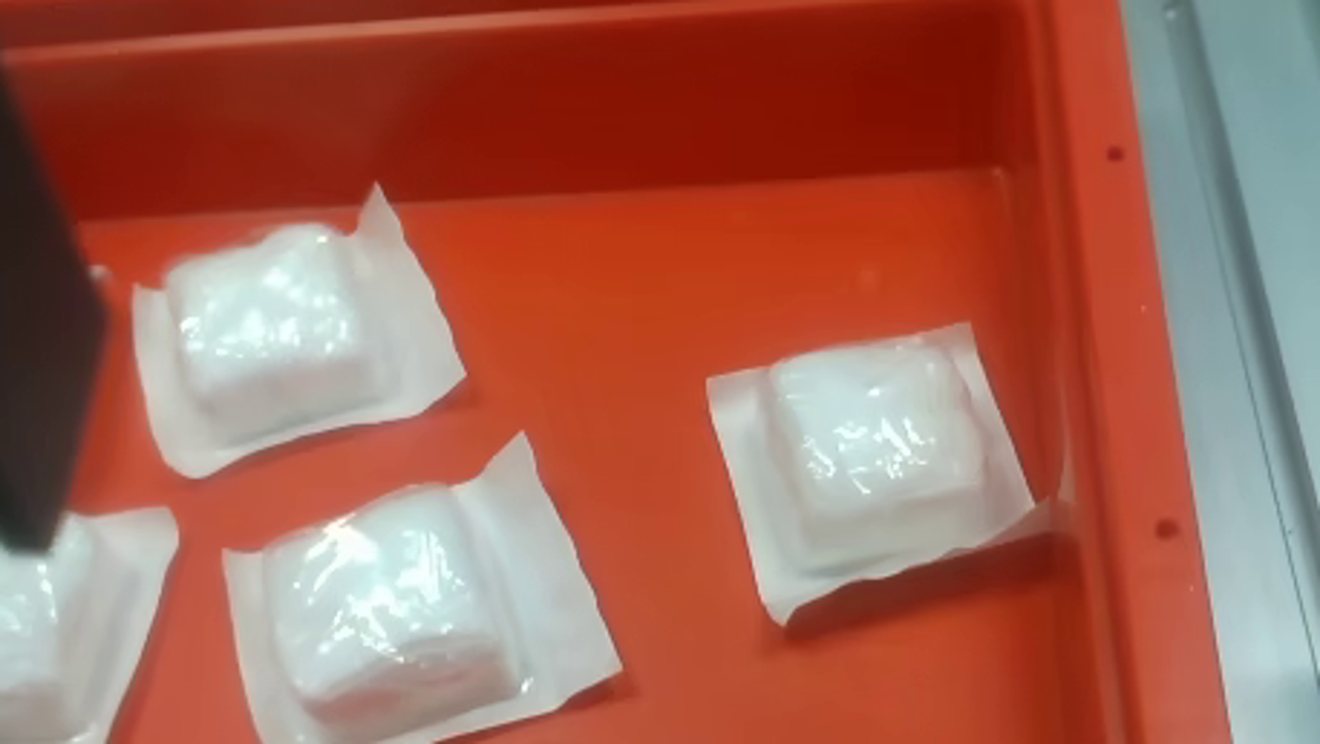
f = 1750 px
Prompt: How long is the white printed bandage packet at (407, 624) in reality?
(A) 4.9 cm
(B) 14.4 cm
(C) 8.4 cm
Response: C

Prompt: So how far away from us is the white printed bandage packet at (407, 624) in this picture?
(A) 23.7 cm
(B) 40.3 cm
Response: B

Prompt: open gripper how much for the white printed bandage packet at (407, 624)?
(A) 31.9 cm
(B) 18.0 cm
(C) 5.8 cm
(D) 10.2 cm
Response: C

